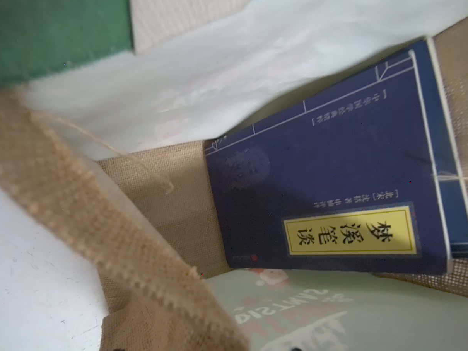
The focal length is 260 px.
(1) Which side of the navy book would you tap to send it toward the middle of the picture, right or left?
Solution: Right
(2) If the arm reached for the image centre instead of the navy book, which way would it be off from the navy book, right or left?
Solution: Left
